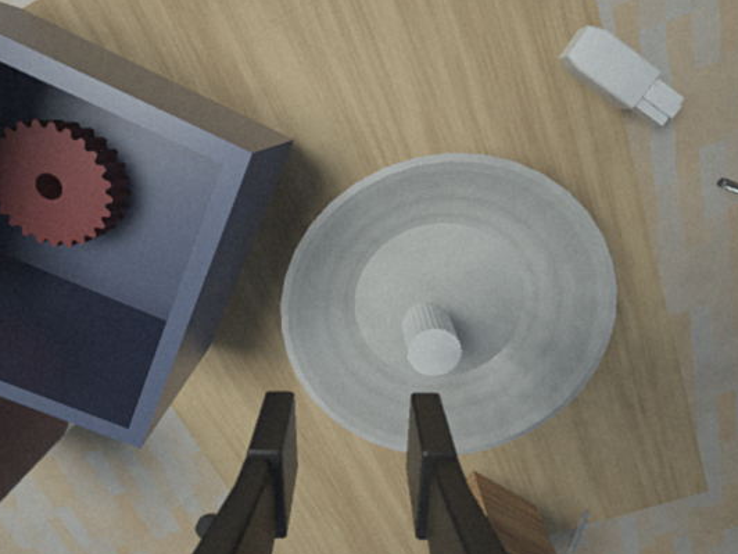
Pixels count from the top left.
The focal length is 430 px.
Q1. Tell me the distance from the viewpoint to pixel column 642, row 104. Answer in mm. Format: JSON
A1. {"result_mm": 166}

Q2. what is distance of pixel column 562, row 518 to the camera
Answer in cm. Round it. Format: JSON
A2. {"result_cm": 25}

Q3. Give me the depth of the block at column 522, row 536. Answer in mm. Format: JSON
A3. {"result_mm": 218}

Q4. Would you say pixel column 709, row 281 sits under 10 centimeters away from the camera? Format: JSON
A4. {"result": false}

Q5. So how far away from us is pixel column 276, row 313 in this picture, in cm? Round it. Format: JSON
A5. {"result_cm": 21}

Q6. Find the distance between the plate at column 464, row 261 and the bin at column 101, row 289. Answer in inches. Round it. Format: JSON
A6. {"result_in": 7}

